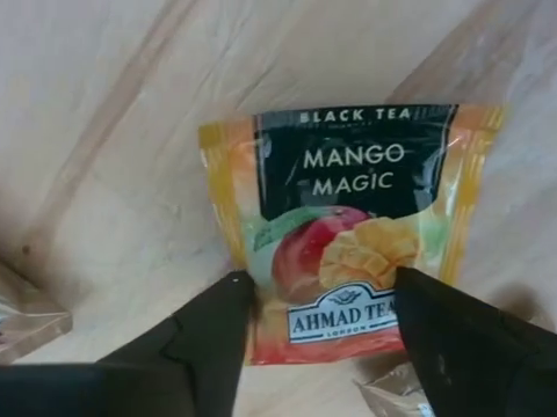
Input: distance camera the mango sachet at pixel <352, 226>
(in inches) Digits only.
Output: 3.5
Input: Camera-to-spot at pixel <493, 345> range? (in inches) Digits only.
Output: 2.5
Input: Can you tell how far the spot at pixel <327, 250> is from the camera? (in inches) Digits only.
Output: 3.6
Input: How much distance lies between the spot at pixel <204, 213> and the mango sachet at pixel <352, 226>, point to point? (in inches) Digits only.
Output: 1.4
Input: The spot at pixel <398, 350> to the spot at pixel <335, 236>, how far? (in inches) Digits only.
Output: 1.7
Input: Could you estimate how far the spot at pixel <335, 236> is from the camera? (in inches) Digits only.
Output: 3.5
